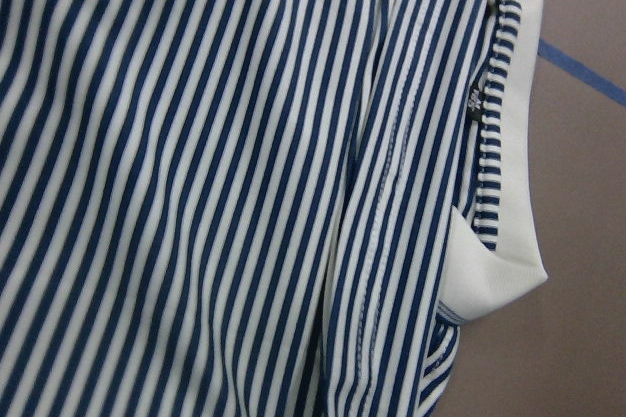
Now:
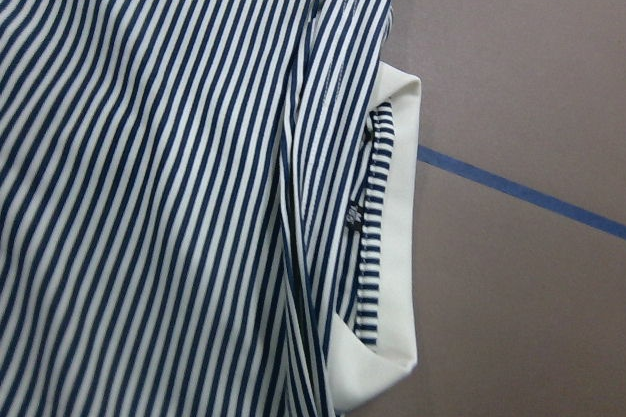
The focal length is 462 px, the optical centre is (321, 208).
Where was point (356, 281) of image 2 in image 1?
[475, 178]
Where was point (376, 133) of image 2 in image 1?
[501, 6]
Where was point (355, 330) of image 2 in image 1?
[474, 231]
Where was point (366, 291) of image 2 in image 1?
[486, 189]
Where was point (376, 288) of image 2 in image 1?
[497, 186]
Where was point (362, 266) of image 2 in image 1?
[482, 161]
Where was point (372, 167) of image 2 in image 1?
[495, 46]
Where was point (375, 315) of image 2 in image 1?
[496, 217]
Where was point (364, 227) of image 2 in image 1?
[484, 117]
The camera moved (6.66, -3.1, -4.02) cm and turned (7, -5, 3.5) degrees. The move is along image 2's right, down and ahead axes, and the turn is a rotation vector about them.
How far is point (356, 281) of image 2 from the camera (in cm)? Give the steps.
Same point in image 1: (475, 178)
Lens distortion: small
Corrected for the turn = (475, 178) rotated by (-7, 5, -3.5) degrees = (520, 224)
Shift in x = 520 − 356 = 164 px
Pixels from centre = 520 − 321 = 199 px
Depth = (focal length × move right − pixels from centre × move ahead) ÷ shift = (462 × 6.66 − 199 × (-4.02)) ÷ 164 = (3076.92 − (-799.98)) ÷ 164 = 3876.9 ÷ 164 = 23.6 cm
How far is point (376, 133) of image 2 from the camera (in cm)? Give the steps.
Same point in image 1: (501, 6)
Lens distortion: small
Corrected for the turn = (501, 6) rotated by (-7, 5, -3.5) degrees = (528, 53)
Shift in x = 528 − 376 = 152 px
Pixels from centre = 528 − 321 = 207 px
Depth = (focal length × move right − pixels from centre × move ahead) ÷ shift = (462 × 6.66 − 207 × (-4.02)) ÷ 152 = (3076.92 − (-832.14)) ÷ 152 = 3909.06 ÷ 152 = 25.7 cm
